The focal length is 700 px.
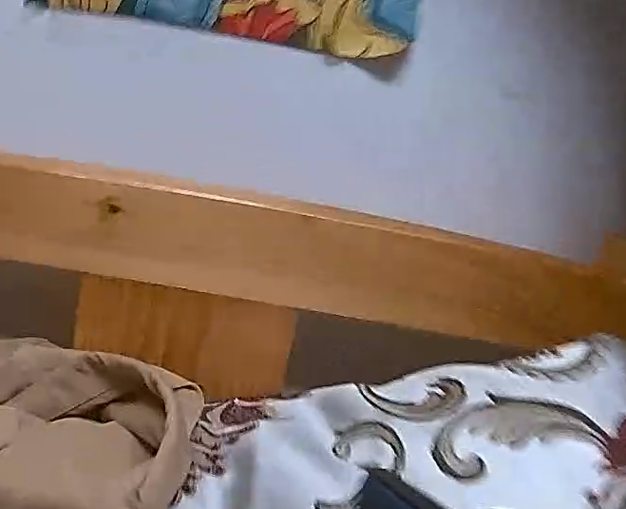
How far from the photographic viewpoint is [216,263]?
363 mm

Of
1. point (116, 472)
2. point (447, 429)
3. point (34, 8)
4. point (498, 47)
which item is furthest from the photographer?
point (498, 47)

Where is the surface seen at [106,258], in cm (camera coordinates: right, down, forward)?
(-10.5, 0.2, 35.3)

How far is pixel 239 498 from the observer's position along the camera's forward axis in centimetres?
27.7

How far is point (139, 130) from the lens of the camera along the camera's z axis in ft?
1.335

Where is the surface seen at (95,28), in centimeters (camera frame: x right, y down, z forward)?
(-12.4, -13.7, 39.4)

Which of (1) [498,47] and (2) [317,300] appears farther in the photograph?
(1) [498,47]

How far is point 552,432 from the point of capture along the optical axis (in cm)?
28.0

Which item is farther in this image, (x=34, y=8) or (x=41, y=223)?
(x=34, y=8)

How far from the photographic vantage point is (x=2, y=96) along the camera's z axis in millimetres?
391

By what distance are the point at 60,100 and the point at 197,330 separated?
162 mm

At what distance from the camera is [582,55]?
441mm

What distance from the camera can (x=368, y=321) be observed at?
37.9cm

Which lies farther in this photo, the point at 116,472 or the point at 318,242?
the point at 318,242

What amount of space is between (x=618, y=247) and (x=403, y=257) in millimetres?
167

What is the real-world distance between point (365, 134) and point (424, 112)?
0.133ft

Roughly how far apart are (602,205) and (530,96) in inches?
3.52

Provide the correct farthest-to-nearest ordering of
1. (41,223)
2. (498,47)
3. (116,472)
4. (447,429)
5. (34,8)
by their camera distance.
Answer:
1. (498,47)
2. (34,8)
3. (41,223)
4. (447,429)
5. (116,472)

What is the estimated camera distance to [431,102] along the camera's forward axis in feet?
1.420

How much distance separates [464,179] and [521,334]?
0.106 meters

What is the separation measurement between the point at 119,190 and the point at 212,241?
0.054 meters

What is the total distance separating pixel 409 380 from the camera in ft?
1.126

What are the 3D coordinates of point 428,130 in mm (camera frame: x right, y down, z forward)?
(74, -76, 436)
